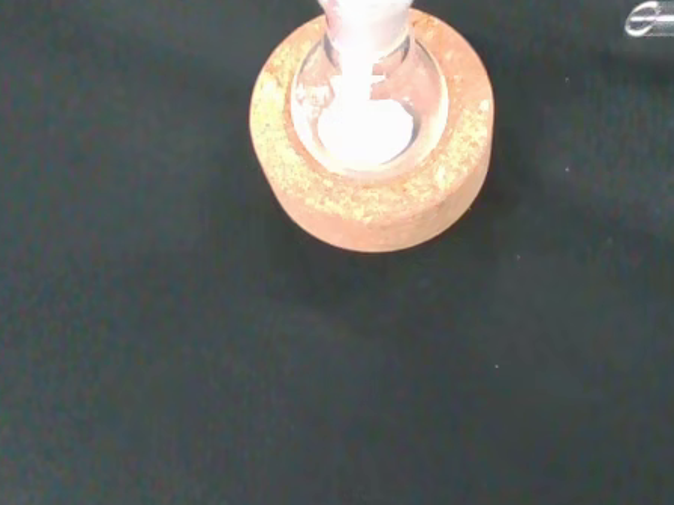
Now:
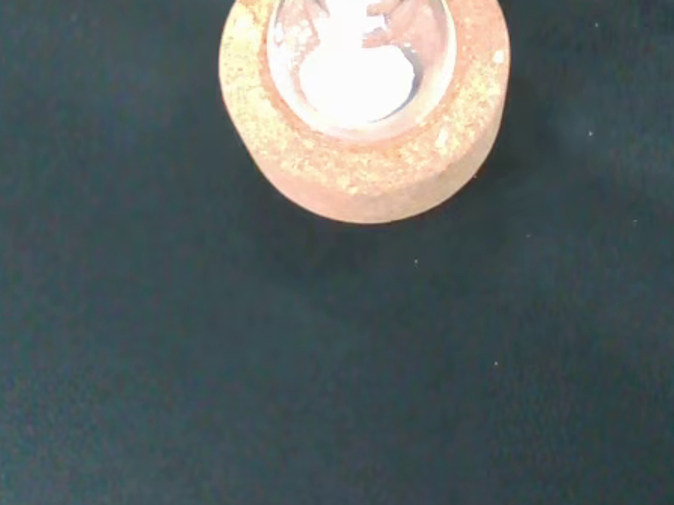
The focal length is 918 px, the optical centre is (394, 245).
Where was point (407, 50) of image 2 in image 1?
[406, 104]
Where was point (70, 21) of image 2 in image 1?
[115, 95]
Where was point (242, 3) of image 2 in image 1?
[267, 71]
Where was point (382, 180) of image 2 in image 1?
[392, 210]
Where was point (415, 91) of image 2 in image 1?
[415, 136]
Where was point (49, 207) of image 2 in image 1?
[102, 252]
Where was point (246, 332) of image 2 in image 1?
[278, 351]
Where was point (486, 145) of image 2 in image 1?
[478, 180]
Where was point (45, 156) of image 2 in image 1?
[98, 209]
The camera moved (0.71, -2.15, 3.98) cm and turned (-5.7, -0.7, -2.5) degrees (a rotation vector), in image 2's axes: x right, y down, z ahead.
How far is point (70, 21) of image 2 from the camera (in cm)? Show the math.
Same point in image 1: (115, 95)
Lens distortion: small
With the camera's turn undone = (115, 95) rotated by (5.7, 0.7, 2.5) degrees = (130, -12)
Disparity in x = 130 - 70 = 60 px
Pixels from centre = 130 - 394 = -264 px
Depth = (focal length * move right - pixels from centre * move ahead) / disparity = (918 * 0.71 - (-264) * 3.98) / 60 = (651.78 - (-1050.72)) / 60 = 1702.5 / 60 = 28.4 cm
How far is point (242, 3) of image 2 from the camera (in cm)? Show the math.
Same point in image 1: (267, 71)
Lens distortion: small
With the camera's turn undone = (267, 71) rotated by (5.7, 0.7, 2.5) degrees = (285, -31)
Disparity in x = 285 - 242 = 43 px
Pixels from centre = 285 - 394 = -109 px
Depth = (focal length * move right - pixels from centre * move ahead) / disparity = (918 * 0.71 - (-109) * 3.98) / 43 = (651.78 - (-433.82)) / 43 = 1085.6 / 43 = 25.2 cm
